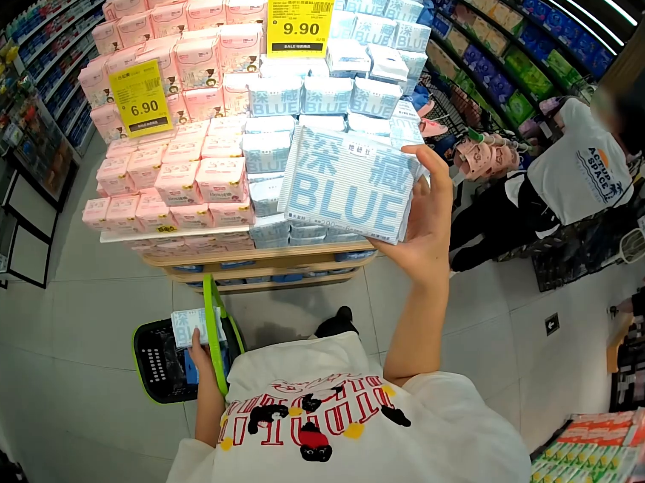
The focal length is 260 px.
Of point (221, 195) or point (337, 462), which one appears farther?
point (221, 195)

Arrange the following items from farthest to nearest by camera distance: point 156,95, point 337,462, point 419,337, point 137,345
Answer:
point 137,345
point 156,95
point 419,337
point 337,462

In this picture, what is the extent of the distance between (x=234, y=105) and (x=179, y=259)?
0.585 meters

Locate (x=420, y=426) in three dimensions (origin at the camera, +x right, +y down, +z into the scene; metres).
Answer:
(0.099, 0.188, 0.203)

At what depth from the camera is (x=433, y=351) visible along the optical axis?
0.342 metres

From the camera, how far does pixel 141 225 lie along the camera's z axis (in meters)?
0.564

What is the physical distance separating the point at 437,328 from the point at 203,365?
497 millimetres

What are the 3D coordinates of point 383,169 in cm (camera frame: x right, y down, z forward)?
(5.4, -6.4, 22.1)

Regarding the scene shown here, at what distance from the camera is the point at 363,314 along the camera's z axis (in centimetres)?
146.4

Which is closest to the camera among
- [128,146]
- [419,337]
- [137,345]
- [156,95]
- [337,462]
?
[337,462]

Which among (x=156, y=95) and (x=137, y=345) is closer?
(x=156, y=95)

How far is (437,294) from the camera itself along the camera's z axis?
11.42 inches

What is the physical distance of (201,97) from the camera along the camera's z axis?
510 mm

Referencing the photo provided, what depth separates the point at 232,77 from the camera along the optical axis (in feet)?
1.700

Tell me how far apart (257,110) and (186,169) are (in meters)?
0.210

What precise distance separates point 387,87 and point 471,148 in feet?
2.246

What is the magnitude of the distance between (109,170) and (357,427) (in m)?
0.732

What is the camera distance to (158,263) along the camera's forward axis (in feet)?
2.738

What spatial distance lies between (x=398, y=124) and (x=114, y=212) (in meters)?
0.811

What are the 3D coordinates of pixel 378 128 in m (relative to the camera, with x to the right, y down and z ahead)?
(0.138, -0.280, 0.597)

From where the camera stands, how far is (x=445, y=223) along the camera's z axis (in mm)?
232

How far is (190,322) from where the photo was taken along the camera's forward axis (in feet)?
1.851

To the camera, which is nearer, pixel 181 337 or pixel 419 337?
pixel 419 337
